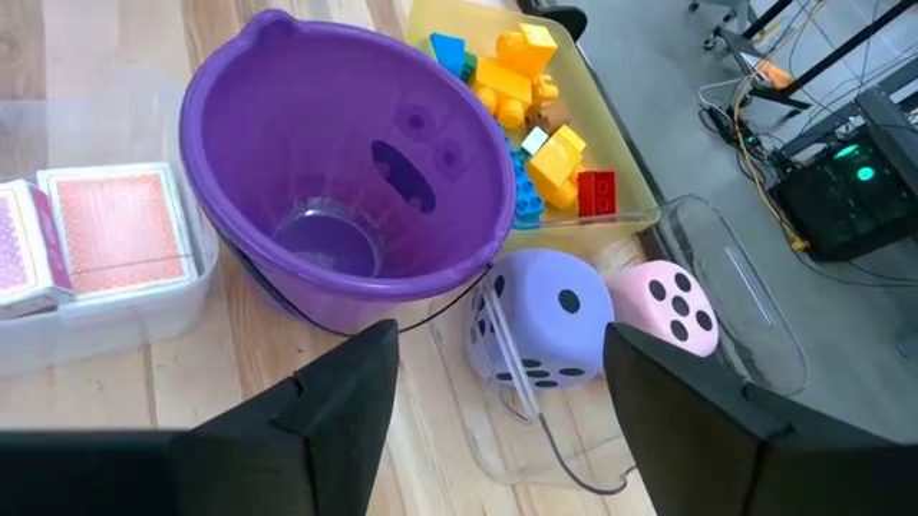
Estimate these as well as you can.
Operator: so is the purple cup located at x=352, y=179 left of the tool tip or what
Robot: Yes
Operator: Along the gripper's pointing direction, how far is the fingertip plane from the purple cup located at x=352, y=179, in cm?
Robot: That'd be 24.9 centimeters.
